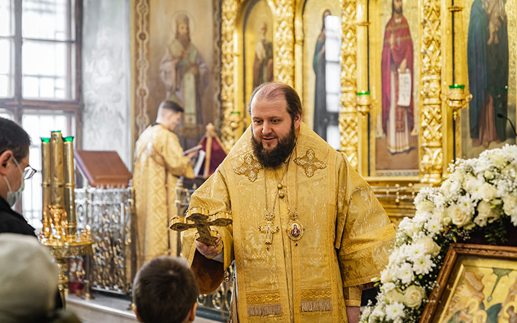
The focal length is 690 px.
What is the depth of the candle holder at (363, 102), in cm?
807.8
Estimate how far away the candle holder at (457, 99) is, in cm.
698.8
